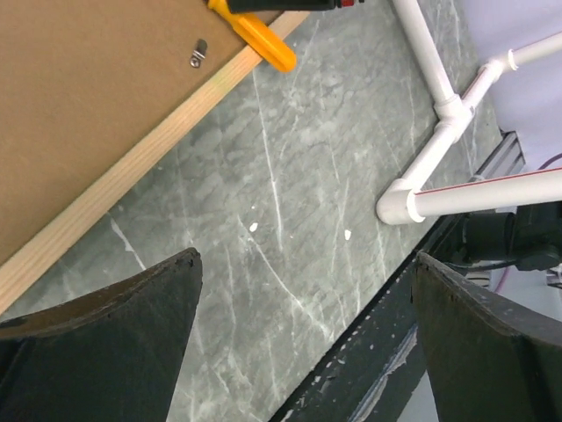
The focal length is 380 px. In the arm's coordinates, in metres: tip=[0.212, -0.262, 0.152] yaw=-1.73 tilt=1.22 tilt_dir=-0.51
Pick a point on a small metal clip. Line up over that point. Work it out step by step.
Small metal clip: at (199, 53)
Where the gripper would land: (171, 267)
Offset right in the image: about 0.002 m
Offset up in the image: about 0.148 m
Image right, in the arm's axes = (cos(yaw), sin(yaw)) = (cos(-1.73), sin(-1.73)) = (-0.159, -0.987)
Image up, in the arm's axes = (-sin(yaw), cos(yaw)) = (0.987, -0.159)
Move = offset right * image right + offset up * image up = 0.002 * (-0.159, -0.987) + 0.148 * (0.987, -0.159) = (0.146, -0.026) m
Goal = tip + move = (0.212, -0.262) + (0.146, -0.026) = (0.358, -0.288) m
Length of the move = sqrt(0.146^2 + (-0.026)^2) = 0.148 m
Already lined up (within 0.02 m)? 0.148 >= 0.02, so no
